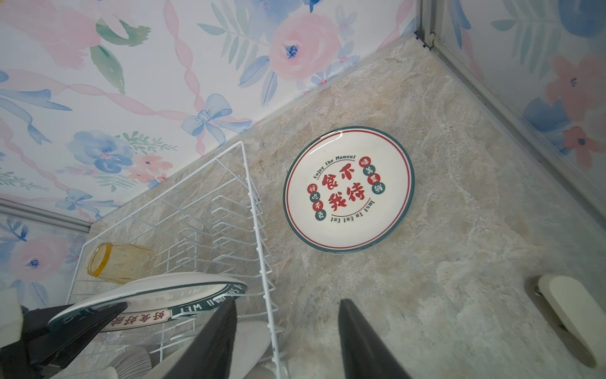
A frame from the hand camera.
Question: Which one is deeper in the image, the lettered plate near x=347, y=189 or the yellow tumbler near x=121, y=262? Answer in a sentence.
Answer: Between the yellow tumbler near x=121, y=262 and the lettered plate near x=347, y=189, the more distant from the lens is the yellow tumbler.

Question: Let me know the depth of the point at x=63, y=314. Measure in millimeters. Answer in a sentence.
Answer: Measured from the camera, the point at x=63, y=314 is 208 millimetres away.

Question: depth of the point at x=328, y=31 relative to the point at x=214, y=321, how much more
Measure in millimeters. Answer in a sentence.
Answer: The difference in camera distance, the point at x=328, y=31 minus the point at x=214, y=321, is 343 millimetres.

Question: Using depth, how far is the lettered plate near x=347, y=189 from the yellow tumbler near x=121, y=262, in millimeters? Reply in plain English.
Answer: Straight-line distance, the lettered plate near x=347, y=189 to the yellow tumbler near x=121, y=262: 467 millimetres.

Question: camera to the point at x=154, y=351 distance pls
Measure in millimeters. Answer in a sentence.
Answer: From the viewpoint of this photo, the point at x=154, y=351 is 390 millimetres away.

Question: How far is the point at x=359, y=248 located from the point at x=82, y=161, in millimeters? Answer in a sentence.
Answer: The point at x=359, y=248 and the point at x=82, y=161 sit about 735 millimetres from each other.

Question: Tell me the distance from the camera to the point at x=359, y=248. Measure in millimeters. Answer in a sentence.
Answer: The point at x=359, y=248 sits 275 millimetres from the camera.

